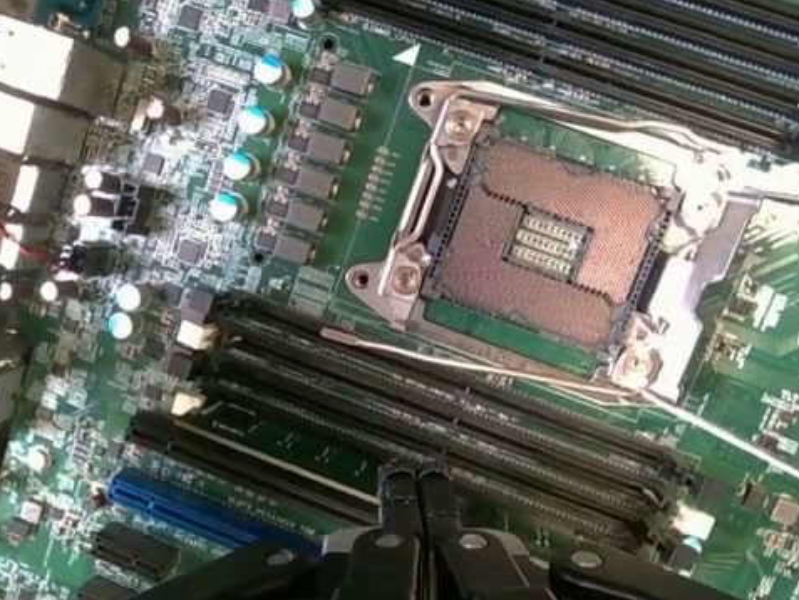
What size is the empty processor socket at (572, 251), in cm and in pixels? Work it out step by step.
Physical span ≈ 5.9 cm
Edge pixels: (448, 210), (647, 276)
Apparent span = sqrt((647 - 448)^2 + (276 - 210)^2) = 210 px
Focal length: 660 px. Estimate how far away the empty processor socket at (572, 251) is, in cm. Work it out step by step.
Depth = focal length * physical span / apparent span = 660 * 5.9 / 210 = 18.5 cm
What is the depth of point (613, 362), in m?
0.19
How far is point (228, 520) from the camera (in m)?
0.20
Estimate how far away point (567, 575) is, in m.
0.10
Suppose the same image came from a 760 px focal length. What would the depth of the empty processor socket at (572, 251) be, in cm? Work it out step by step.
Depth = focal length * physical span / apparent span = 760 * 5.9 / 210 = 21.4 cm
